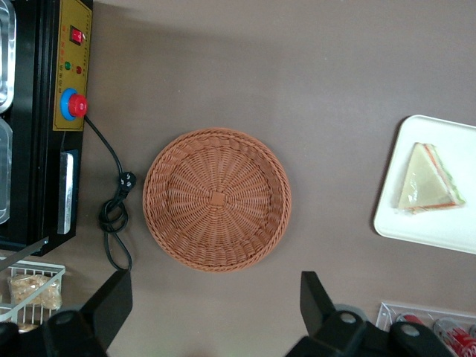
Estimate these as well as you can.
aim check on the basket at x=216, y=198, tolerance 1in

no

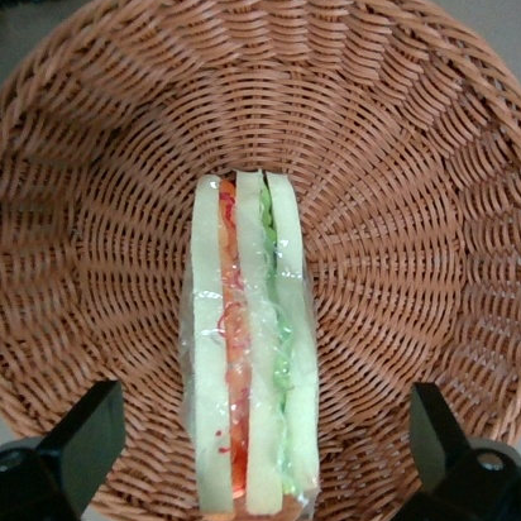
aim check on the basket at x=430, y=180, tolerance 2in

no

